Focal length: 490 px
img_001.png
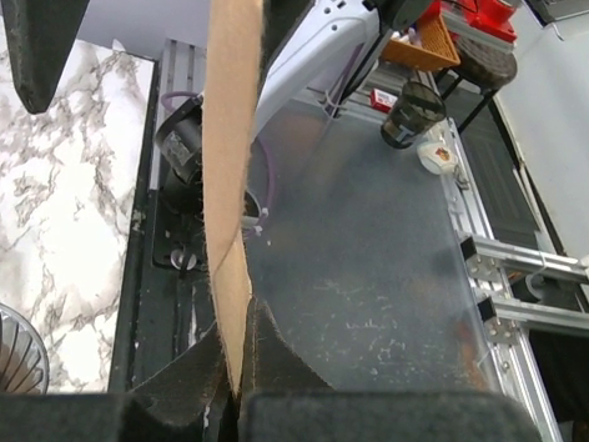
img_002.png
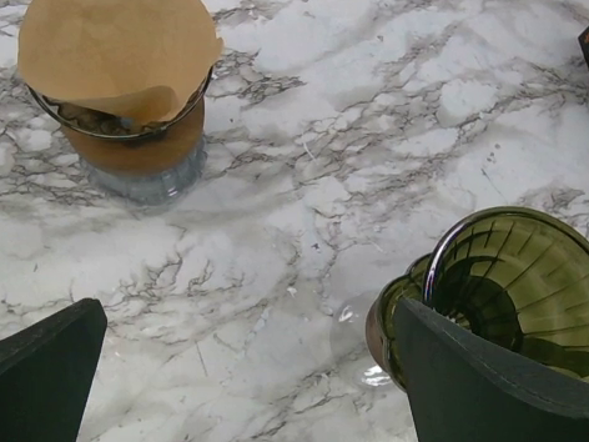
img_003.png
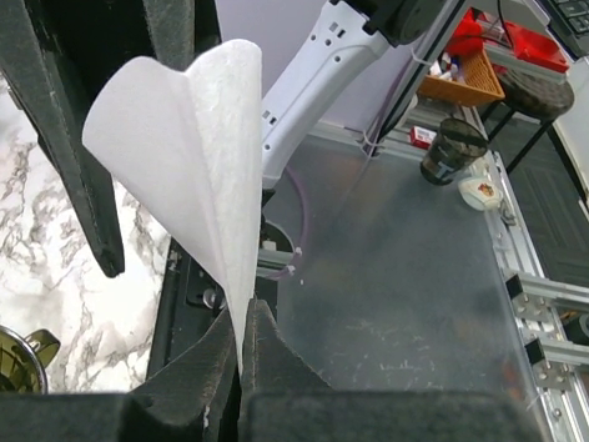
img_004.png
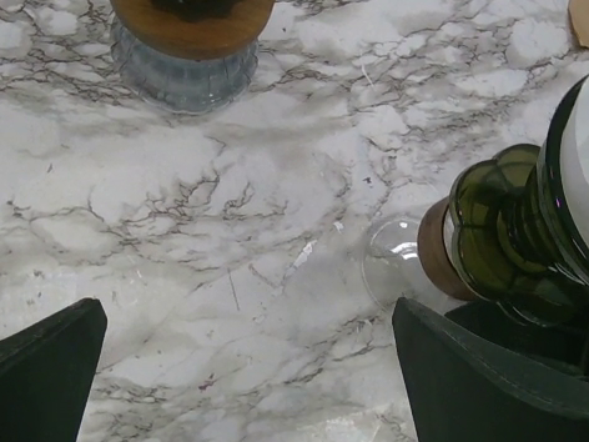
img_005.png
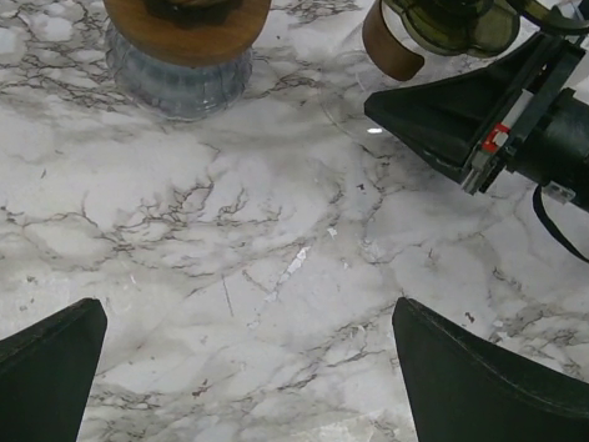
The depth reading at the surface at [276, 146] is 39.5 centimetres.
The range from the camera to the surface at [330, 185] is 39.8 centimetres.
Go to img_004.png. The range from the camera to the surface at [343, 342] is 36.4 centimetres.
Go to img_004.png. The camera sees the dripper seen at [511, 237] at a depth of 24.1 centimetres.
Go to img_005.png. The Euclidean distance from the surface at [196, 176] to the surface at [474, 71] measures 20.8 centimetres.
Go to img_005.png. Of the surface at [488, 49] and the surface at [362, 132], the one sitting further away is the surface at [362, 132].
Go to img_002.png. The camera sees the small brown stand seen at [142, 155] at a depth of 32.9 centimetres.
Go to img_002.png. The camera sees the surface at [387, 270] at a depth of 45.2 centimetres.
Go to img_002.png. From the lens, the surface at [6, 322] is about 37.8 centimetres away.
